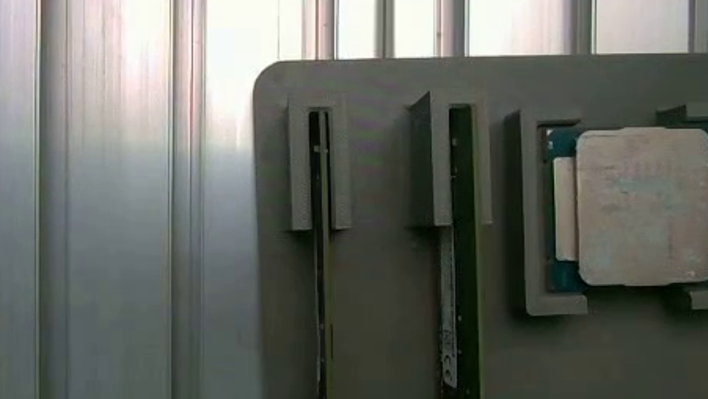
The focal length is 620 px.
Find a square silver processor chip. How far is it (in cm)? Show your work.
Location: (650, 183)
Edges: (648, 127), (652, 284)
Apparent size = √((652 − 648)² + (284 − 127)²) = 157 px
Actual size ≈ 4.3 cm
Depth = focal length × actual size ÷ apparent size = 620 × 4.3 ÷ 157 = 17.0 cm
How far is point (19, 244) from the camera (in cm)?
18.4
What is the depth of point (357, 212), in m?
0.180
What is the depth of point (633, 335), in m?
0.181
